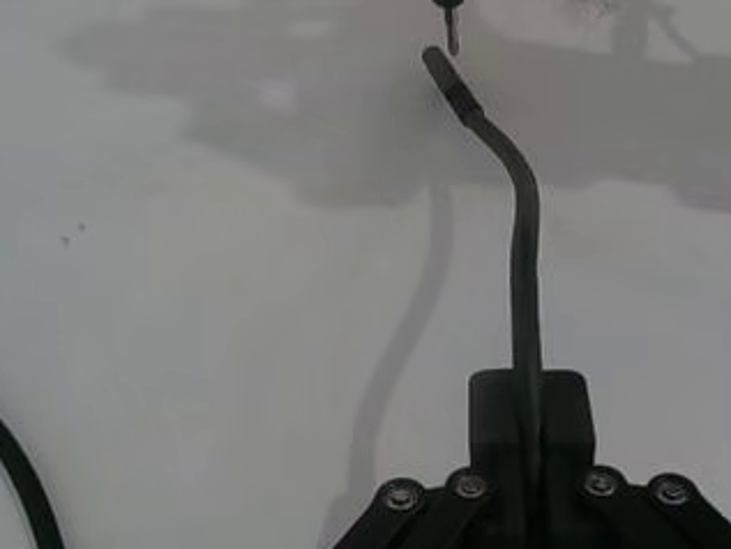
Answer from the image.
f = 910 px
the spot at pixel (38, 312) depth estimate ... 0.216 m
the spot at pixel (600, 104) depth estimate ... 0.245 m
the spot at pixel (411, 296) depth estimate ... 0.214 m
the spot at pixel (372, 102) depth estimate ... 0.249 m
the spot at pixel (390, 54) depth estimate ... 0.259 m
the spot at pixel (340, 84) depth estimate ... 0.253 m
